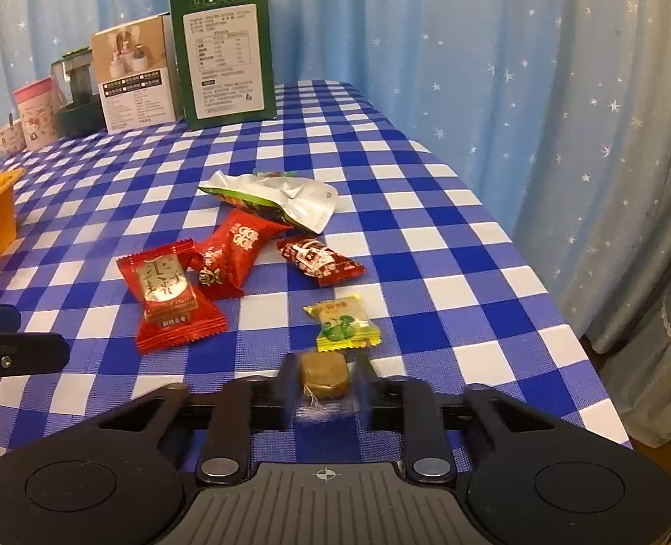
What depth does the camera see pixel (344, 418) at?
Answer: 15 centimetres
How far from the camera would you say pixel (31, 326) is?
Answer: 19 centimetres
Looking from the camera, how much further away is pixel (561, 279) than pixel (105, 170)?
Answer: 55 centimetres
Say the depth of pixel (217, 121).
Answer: 45 centimetres
